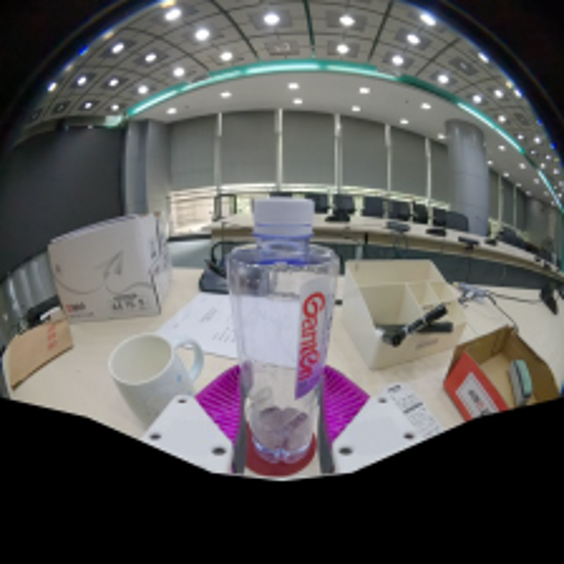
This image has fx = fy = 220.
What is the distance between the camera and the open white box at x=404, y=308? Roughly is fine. 37 centimeters
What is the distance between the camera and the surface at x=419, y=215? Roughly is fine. 461 centimeters
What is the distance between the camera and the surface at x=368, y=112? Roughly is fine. 351 centimeters
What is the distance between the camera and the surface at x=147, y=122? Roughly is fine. 308 centimeters
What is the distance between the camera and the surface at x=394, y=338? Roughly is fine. 25 centimeters
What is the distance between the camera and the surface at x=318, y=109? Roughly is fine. 386 centimeters
